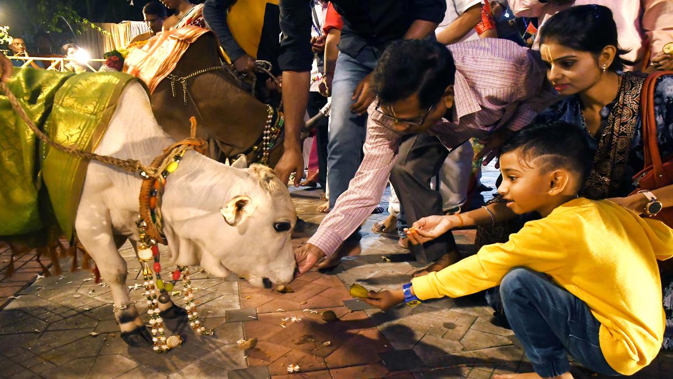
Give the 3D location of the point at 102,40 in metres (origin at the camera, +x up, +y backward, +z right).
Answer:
(6.73, -21.42, -10.60)

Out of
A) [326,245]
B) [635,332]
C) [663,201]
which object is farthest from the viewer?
[326,245]

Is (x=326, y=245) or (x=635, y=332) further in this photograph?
(x=326, y=245)

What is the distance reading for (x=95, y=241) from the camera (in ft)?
8.30

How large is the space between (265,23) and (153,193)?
2.48m

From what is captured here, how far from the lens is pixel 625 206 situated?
2.27 meters

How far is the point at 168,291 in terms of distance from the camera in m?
2.63

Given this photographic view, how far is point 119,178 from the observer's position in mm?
2453

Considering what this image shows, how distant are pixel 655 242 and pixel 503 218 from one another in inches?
34.6

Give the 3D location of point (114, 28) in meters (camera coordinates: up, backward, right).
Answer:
(7.13, -21.02, -9.88)

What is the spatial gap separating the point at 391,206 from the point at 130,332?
9.65 ft

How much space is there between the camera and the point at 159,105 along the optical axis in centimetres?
372

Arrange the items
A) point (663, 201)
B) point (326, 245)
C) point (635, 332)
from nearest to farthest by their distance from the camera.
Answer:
point (635, 332) < point (663, 201) < point (326, 245)

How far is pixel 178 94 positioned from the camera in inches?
148

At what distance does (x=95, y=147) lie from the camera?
2.41 metres

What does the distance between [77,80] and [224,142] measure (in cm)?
171

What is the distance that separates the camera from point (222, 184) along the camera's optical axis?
2.43 m

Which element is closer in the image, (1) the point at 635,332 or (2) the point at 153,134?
(1) the point at 635,332

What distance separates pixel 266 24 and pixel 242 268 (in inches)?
103

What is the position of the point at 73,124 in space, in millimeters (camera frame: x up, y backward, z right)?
(325, -2383, -1324)

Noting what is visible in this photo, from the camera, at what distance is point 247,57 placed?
4.04 m

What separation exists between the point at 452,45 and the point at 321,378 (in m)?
2.19

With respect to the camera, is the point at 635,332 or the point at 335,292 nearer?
the point at 635,332
